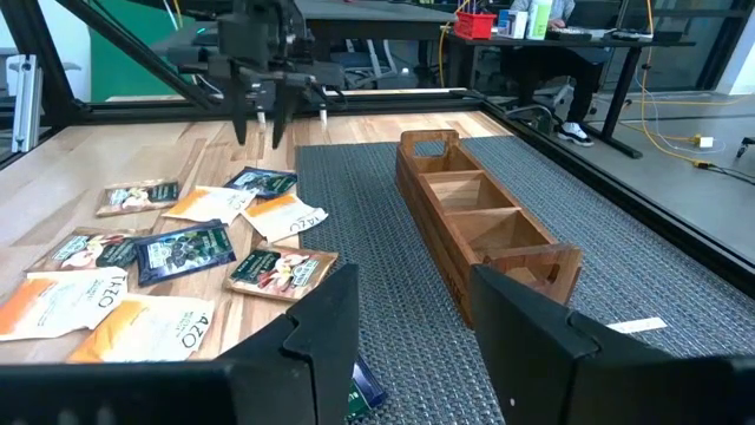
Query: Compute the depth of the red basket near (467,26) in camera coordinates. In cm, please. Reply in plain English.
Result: It's about 222.5 centimetres away.
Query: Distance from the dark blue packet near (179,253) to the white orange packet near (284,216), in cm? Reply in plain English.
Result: Close to 10.4 centimetres.
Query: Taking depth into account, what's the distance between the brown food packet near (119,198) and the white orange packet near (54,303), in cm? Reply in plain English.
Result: About 17.4 centimetres apart.
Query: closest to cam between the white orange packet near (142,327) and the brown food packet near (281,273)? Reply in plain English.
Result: The white orange packet, I think.
